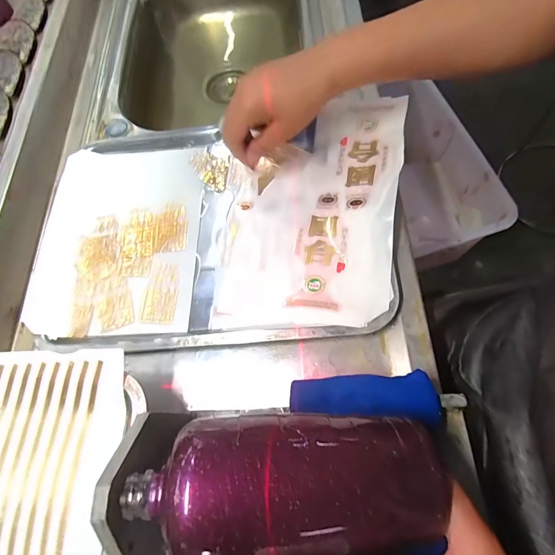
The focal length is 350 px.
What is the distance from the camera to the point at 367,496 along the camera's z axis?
0.194 meters

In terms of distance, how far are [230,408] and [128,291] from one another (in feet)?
0.562

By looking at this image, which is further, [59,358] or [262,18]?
[262,18]

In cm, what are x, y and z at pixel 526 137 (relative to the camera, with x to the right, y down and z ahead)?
(85.9, -48.1, 119.6)

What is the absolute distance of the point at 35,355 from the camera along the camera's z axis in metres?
0.300

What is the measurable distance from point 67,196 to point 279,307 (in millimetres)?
313

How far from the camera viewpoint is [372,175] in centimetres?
38.1

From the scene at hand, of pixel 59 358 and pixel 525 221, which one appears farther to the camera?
pixel 525 221

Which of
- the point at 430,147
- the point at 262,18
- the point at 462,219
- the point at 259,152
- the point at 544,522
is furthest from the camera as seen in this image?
the point at 430,147

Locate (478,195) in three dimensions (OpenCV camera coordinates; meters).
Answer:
(0.525, -0.215, 0.906)

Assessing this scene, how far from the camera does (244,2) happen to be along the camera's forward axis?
65.9cm

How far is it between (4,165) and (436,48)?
52.3 cm

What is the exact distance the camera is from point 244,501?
182 mm

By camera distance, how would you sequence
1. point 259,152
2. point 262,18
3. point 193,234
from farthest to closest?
point 262,18 → point 193,234 → point 259,152

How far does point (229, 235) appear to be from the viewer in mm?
399

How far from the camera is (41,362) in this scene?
0.977 ft

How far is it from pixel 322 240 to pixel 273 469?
24.1 centimetres

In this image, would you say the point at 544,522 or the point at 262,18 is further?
the point at 262,18

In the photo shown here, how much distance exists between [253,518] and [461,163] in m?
0.988

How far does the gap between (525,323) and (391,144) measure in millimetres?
222

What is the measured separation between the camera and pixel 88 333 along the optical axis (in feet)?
1.221

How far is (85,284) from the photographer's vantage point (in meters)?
0.393

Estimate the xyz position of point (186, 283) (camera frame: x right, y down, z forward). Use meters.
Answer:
(-0.101, 0.007, 0.383)
